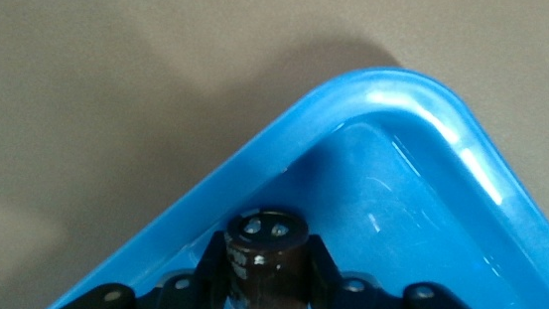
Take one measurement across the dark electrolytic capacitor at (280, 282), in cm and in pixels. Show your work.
Actual size ≈ 2.6 cm
Endpoints: (231, 282), (308, 282)
Size in pixels = 308 - 231 = 77 px
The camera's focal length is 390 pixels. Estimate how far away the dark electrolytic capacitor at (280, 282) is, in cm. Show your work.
Depth = focal length × actual size / size in pixels = 390 × 2.6 / 77 = 13.2 cm
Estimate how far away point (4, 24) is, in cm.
13.4
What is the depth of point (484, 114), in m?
0.153
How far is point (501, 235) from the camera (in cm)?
13.9
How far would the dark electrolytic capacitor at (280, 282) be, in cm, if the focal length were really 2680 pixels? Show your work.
Depth = focal length × actual size / size in pixels = 2680 × 2.6 / 77 = 90.5 cm
